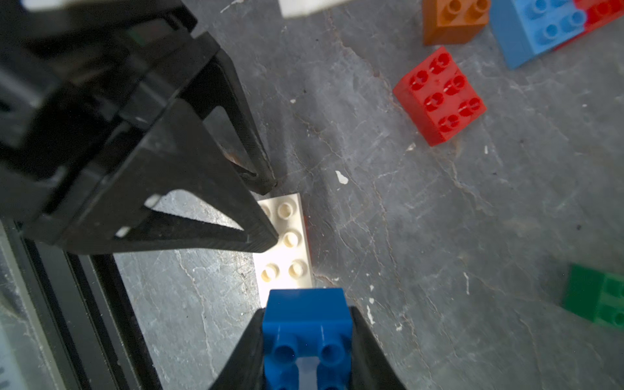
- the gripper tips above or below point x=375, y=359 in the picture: above
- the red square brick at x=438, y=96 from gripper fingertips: 14.3 cm
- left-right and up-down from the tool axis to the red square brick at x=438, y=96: right 8.3 cm / up 7.8 cm
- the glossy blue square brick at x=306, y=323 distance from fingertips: 2.0 cm
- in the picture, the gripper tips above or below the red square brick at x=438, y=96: below
